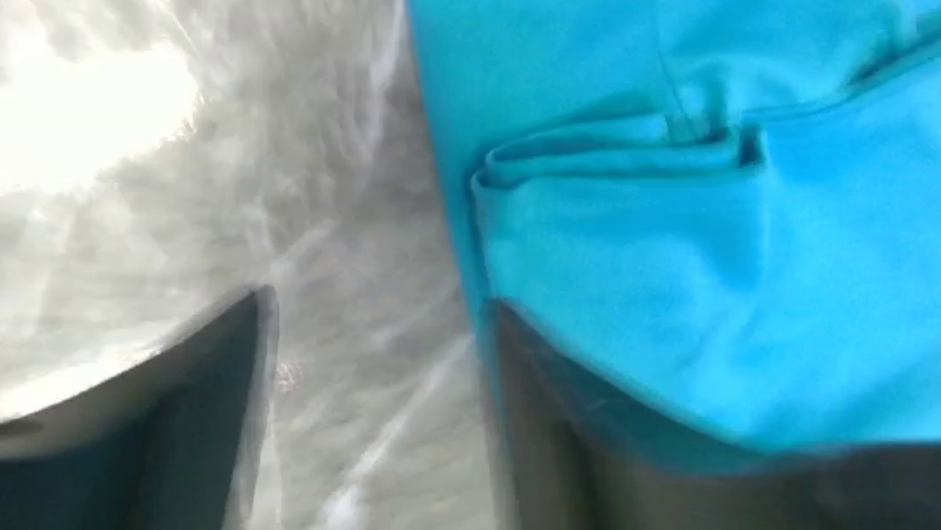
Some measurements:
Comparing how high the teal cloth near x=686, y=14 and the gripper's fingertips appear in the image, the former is higher.
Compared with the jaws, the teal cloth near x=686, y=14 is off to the right.
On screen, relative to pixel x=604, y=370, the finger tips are higher.
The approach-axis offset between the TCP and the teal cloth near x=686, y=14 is 13.2 cm.
